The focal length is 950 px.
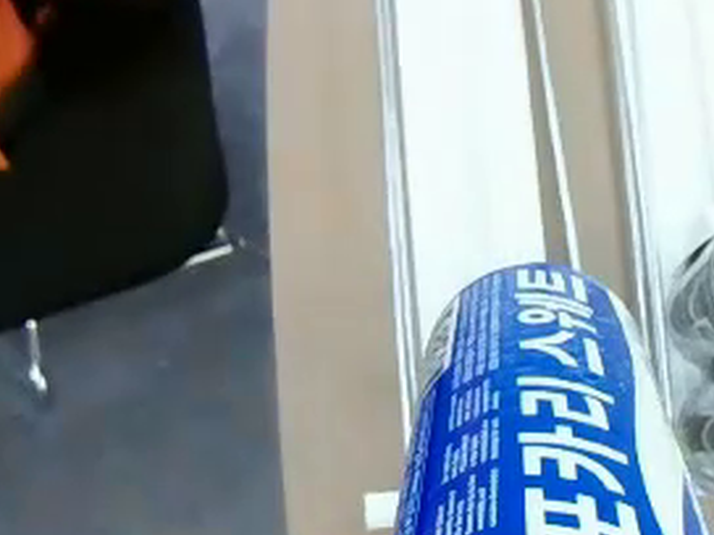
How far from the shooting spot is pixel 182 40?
108.2 cm

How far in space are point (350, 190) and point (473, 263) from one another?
76 mm

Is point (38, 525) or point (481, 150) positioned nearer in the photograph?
point (481, 150)

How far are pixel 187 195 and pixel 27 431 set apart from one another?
70.2cm

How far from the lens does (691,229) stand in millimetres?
455

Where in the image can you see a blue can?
(549, 491)

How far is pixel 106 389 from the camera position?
1.51m

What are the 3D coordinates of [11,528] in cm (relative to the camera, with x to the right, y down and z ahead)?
(-59.7, 41.6, 150.2)

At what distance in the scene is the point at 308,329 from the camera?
19.18 inches

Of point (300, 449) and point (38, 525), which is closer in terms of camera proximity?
point (300, 449)

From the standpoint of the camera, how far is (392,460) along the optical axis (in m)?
0.47

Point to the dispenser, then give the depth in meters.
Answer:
[460,124], 0.486 meters

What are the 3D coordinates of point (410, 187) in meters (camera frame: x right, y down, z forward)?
(0.027, -0.041, 0.486)

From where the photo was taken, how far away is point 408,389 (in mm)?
468

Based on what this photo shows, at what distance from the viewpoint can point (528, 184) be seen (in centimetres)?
47.3

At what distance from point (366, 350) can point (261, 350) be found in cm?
100.4

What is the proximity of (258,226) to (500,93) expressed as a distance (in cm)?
101.8

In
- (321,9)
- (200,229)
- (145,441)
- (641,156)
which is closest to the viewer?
(641,156)

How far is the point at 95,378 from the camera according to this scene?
4.973 ft
